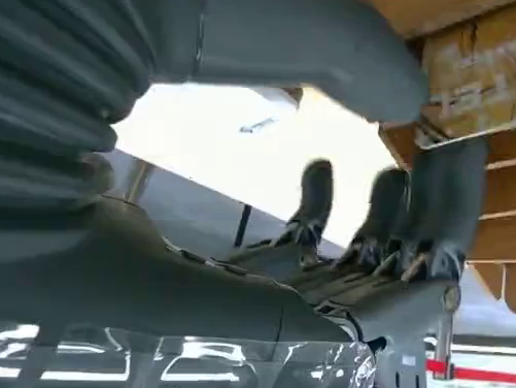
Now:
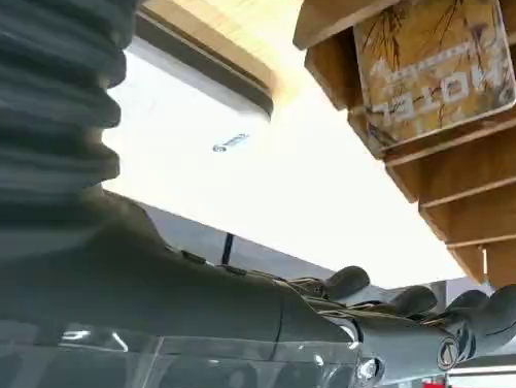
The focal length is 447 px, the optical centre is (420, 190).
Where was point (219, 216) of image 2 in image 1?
[243, 190]
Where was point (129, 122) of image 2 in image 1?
[162, 100]
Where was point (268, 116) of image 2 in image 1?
[296, 103]
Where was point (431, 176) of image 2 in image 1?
hidden
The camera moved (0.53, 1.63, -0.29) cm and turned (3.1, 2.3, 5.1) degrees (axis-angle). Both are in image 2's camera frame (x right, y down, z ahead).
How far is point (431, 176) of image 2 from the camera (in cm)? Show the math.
In image 1: hidden, so can't triangulate
Depth by eye ~ 19.1 cm
